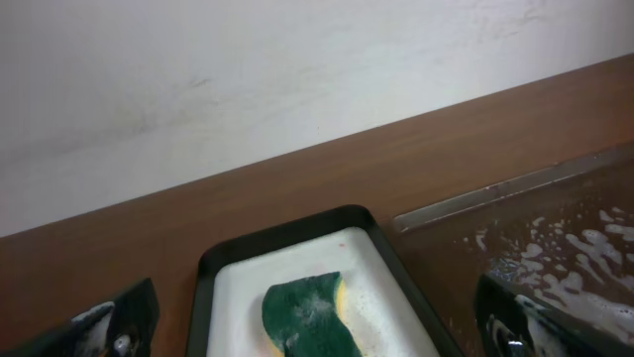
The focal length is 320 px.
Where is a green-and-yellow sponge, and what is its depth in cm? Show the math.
Location: (302, 303)
Edge pixels: (266, 332), (339, 315)
Size in pixels = √((339 - 266)² + (332 - 315)²) = 75 px
Real size ≈ 5.9 cm
Distance from the camera = focal length · real size / size in pixels = 320 · 5.9 / 75 = 25.2 cm
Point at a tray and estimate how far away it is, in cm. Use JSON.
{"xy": [340, 234], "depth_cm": 36.6}
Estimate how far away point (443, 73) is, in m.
0.651
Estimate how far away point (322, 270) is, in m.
0.328
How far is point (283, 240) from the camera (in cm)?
36.9
